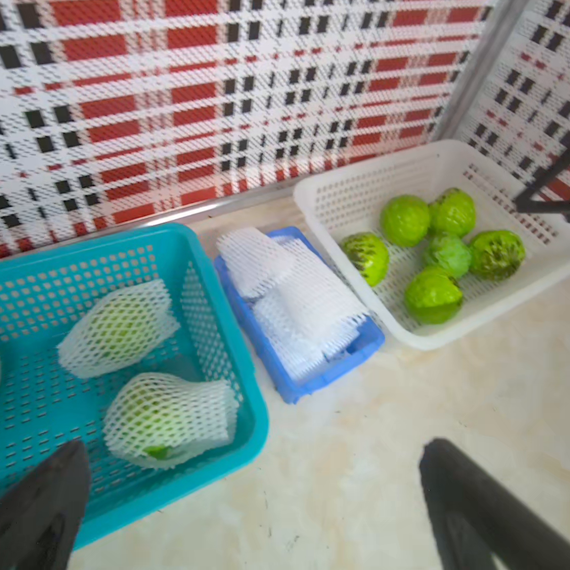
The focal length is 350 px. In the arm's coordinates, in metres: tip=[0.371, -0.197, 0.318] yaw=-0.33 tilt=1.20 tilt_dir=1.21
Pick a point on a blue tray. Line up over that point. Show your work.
Blue tray: pixel (337, 373)
Going straight down, the gripper lands at: (230, 552)
Gap right in the image: about 0.109 m
Gap up in the image: about 0.139 m
Image right, in the arm's axes = (cos(yaw), sin(yaw)) = (cos(-0.33), sin(-0.33)) = (0.946, -0.324)
Image up, in the arm's axes = (-sin(yaw), cos(yaw)) = (0.324, 0.946)
Move = gap right * image right + gap up * image up = 0.109 * (0.946, -0.324) + 0.139 * (0.324, 0.946) = (0.148, 0.096) m
Target = tip + move = (0.371, -0.197) + (0.148, 0.096) = (0.519, -0.101) m
Distance to move = sqrt(0.148^2 + 0.096^2) = 0.176 m
Lined up before moving (within 0.02 m)? 0.176 >= 0.02, so no
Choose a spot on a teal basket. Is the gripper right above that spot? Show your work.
Teal basket: pixel (12, 269)
Going straight down, the gripper lands at: (230, 552)
Gap right in the image: about -0.237 m
Gap up in the image: about 0.211 m
Image right, in the arm's axes = (cos(yaw), sin(yaw)) = (cos(-0.33), sin(-0.33)) = (0.946, -0.324)
Image up, in the arm's axes = (-sin(yaw), cos(yaw)) = (0.324, 0.946)
Move = gap right * image right + gap up * image up = -0.237 * (0.946, -0.324) + 0.211 * (0.324, 0.946) = (-0.156, 0.276) m
Target = tip + move = (0.371, -0.197) + (-0.156, 0.276) = (0.215, 0.079) m
Distance to move = sqrt((-0.156)^2 + 0.276^2) = 0.317 m
Lined up (within 0.02 m)? 0.317 >= 0.02, so no
